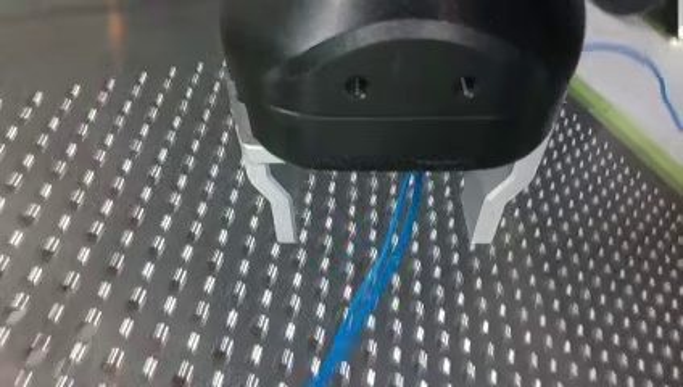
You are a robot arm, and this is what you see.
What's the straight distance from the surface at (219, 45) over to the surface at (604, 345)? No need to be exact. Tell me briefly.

Just about 33 centimetres.

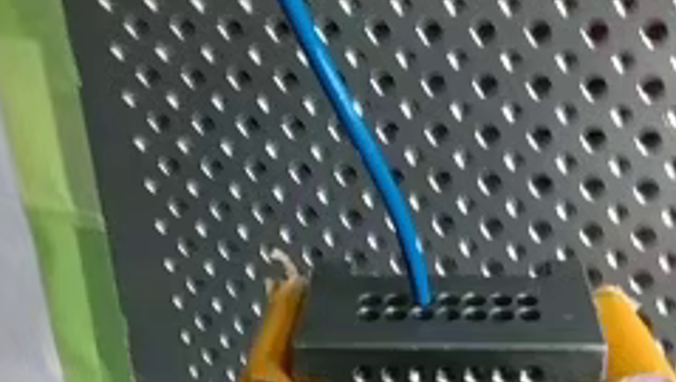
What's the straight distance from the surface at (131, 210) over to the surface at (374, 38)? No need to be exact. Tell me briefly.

Just about 15 centimetres.

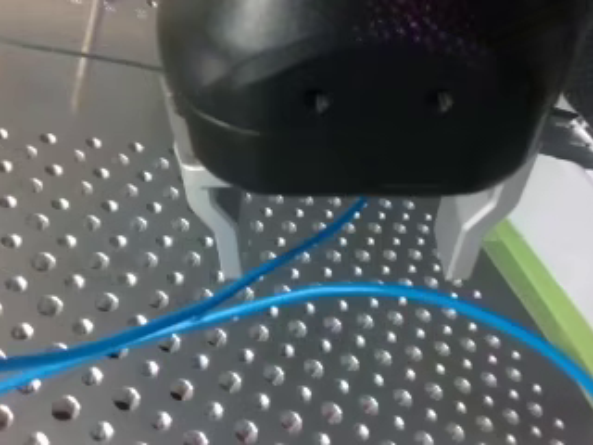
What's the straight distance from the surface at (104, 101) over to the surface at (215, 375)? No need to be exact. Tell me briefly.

Just about 16 centimetres.

